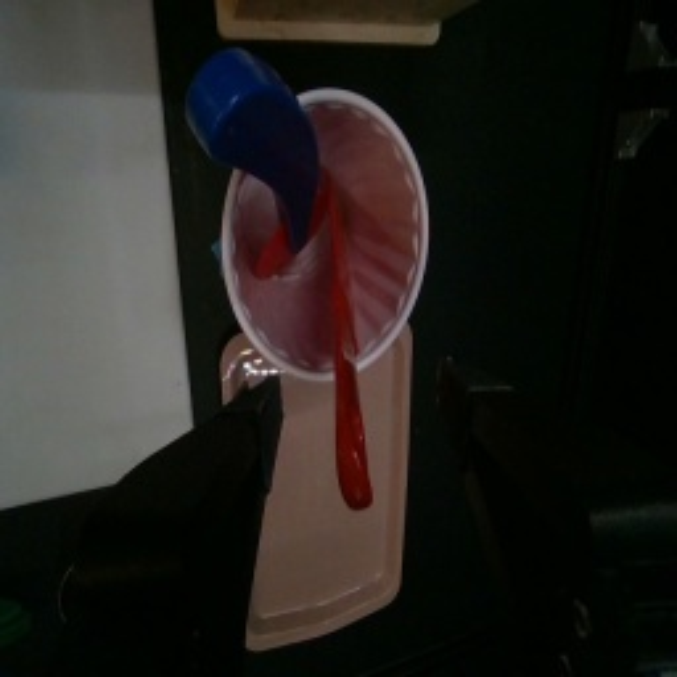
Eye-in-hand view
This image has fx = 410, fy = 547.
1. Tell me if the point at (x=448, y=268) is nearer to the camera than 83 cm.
yep
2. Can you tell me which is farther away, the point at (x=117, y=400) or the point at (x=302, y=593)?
the point at (x=302, y=593)
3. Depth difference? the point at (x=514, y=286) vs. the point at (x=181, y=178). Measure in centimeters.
roughly 11.2 cm
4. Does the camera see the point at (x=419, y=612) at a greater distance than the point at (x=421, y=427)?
yep
